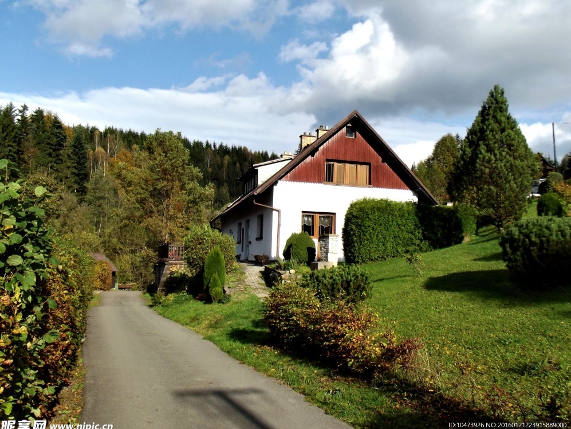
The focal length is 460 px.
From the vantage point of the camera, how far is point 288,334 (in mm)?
9272

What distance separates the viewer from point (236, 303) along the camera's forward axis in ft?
54.0

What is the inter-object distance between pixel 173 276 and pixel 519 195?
58.9ft

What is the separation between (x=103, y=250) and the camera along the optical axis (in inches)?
1955

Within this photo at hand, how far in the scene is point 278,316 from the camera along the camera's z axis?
9.77 meters

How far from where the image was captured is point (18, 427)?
395 centimetres

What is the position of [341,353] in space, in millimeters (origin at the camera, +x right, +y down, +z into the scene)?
(899, 2239, 7504)

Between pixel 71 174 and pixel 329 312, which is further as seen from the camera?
pixel 71 174

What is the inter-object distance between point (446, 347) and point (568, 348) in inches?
67.4

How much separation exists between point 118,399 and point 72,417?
33.1 inches

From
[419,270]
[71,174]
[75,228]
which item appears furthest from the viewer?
[71,174]

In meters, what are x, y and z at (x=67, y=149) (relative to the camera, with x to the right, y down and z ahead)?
(-31.65, -9.34, 67.33)

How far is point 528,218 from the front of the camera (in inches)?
423

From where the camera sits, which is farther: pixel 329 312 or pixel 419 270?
pixel 419 270

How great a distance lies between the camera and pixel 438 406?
5.54 m

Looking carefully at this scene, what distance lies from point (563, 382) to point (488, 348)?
59.8 inches

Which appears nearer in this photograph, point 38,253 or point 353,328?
point 38,253

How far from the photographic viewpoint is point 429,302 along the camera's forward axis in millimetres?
10518

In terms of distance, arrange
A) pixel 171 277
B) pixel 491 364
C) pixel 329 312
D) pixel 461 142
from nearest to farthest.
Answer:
pixel 491 364 < pixel 329 312 < pixel 461 142 < pixel 171 277

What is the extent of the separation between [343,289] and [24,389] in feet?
23.8

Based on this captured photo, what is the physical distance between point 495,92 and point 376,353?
16956 millimetres

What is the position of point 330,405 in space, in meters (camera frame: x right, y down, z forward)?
(0.60, 2.56, 6.24)

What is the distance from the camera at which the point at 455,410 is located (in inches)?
209
